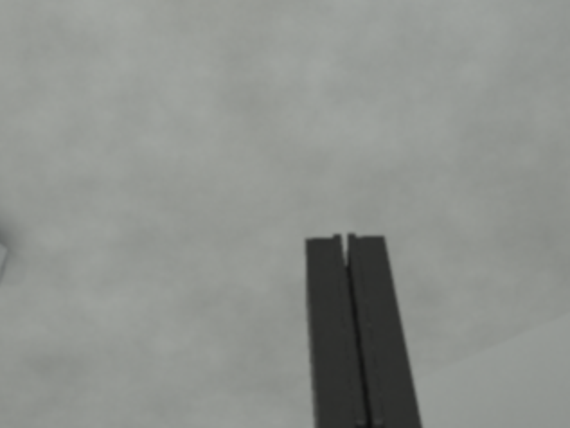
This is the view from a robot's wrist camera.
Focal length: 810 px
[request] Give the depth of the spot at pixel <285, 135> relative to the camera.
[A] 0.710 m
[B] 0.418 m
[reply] [B] 0.418 m
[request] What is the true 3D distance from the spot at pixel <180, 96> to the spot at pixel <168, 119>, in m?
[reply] 0.015 m
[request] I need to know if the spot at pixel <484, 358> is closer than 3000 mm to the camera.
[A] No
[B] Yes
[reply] [B] Yes
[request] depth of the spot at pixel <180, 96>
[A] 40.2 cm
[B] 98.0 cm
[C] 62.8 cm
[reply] [A] 40.2 cm
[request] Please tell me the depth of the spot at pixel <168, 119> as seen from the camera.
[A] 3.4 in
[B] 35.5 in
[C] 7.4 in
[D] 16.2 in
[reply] [D] 16.2 in
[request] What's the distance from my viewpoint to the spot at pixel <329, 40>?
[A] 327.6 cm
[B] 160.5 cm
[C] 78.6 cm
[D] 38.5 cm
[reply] [D] 38.5 cm
